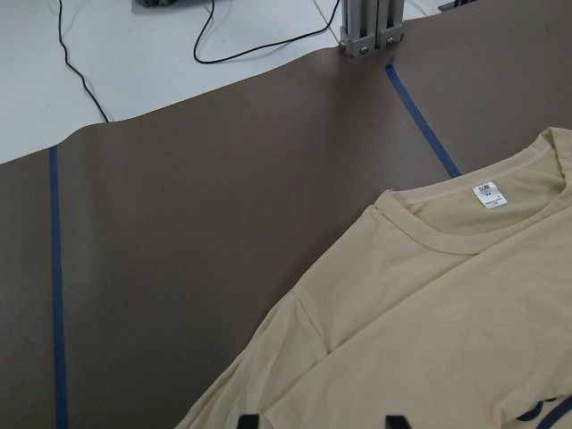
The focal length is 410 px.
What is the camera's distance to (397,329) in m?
0.323

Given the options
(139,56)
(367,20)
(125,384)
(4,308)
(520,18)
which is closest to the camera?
(125,384)

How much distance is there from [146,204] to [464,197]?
314mm

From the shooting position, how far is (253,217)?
40.5cm

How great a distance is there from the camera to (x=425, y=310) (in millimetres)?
329

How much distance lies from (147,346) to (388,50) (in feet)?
1.335

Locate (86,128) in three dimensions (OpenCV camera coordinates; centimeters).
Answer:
(-24.1, -10.2, 49.5)

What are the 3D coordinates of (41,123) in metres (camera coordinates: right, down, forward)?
(-0.399, -0.145, 0.670)

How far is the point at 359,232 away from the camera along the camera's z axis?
36.6 centimetres

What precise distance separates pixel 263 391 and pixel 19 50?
2.613 feet

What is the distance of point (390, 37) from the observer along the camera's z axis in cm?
47.4

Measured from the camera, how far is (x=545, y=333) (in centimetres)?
31.6

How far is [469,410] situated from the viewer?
0.289 meters

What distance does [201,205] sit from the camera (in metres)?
0.421

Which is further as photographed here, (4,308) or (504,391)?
(4,308)

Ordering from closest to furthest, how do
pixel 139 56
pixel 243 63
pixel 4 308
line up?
pixel 4 308, pixel 243 63, pixel 139 56

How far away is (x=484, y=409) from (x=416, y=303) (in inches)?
3.38

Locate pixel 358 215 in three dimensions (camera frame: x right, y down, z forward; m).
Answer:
(0.068, 0.003, 0.390)

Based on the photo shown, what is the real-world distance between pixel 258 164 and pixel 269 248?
9.8 centimetres

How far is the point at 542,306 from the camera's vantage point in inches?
12.85

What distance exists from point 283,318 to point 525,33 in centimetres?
41.5

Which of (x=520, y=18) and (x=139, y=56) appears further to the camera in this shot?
(x=139, y=56)

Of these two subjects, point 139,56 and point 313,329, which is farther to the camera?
point 139,56
